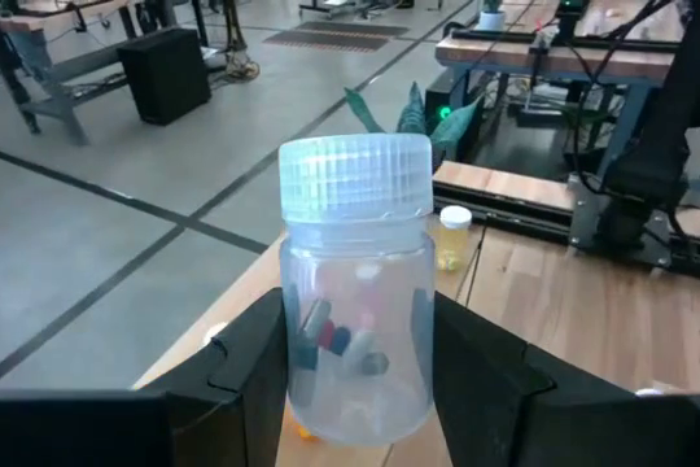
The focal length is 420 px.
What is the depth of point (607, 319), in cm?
53.0
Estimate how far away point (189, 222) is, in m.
2.217
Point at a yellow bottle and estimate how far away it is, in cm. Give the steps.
Pixel: (455, 215)
Edge pixels: (446, 271), (456, 206)
Span in pixels = √((456 − 446)² + (271 − 206)²) = 66 px
True span ≈ 6.5 cm
Depth = focal length × true span / span in pixels = 420 × 6.5 / 66 = 41.4 cm
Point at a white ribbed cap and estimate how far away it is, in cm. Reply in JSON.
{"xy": [354, 175], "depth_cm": 8.6}
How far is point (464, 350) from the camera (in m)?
0.077
